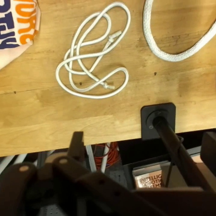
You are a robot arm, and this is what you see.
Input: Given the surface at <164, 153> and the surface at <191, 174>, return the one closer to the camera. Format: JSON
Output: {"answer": "surface at <191, 174>"}
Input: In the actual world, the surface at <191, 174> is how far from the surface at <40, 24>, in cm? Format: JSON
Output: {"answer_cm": 35.6}
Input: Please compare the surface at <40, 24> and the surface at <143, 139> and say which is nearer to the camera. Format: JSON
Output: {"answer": "surface at <40, 24>"}
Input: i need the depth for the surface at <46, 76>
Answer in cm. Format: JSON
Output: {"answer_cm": 43.7}
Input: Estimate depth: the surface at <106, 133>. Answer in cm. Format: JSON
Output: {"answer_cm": 50.5}
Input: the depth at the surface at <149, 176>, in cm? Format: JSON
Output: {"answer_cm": 100.3}
